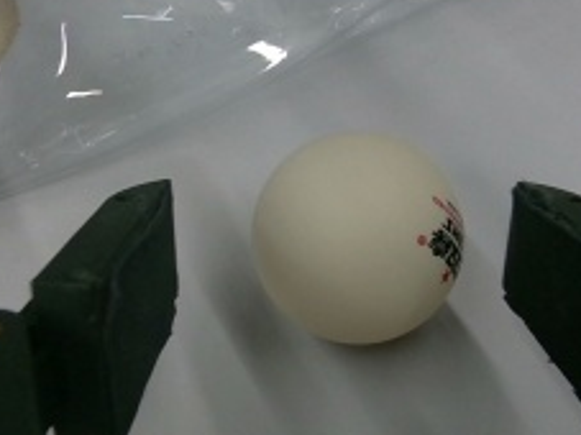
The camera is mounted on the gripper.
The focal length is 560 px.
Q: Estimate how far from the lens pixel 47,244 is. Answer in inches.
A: 4.9 in
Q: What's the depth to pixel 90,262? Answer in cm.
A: 6.8 cm
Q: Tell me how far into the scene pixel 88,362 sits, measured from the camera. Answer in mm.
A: 65 mm
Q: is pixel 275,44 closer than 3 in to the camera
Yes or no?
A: no
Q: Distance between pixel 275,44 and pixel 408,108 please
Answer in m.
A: 0.042 m
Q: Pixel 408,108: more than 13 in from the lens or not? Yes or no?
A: no
